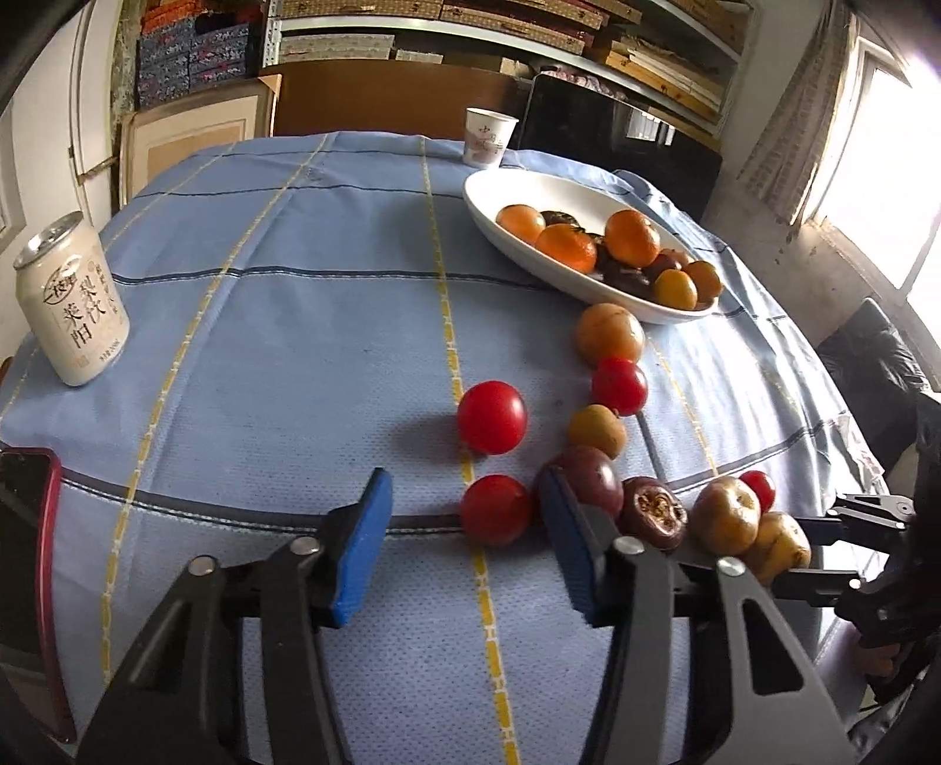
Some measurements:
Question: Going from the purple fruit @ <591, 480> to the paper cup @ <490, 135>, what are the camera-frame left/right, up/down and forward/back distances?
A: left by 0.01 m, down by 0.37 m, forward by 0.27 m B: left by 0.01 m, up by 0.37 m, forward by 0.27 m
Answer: B

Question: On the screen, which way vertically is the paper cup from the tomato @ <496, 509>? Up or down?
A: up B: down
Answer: A

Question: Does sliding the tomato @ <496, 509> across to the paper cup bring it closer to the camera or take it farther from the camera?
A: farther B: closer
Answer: A

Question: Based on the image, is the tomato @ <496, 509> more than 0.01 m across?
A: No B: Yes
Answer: B

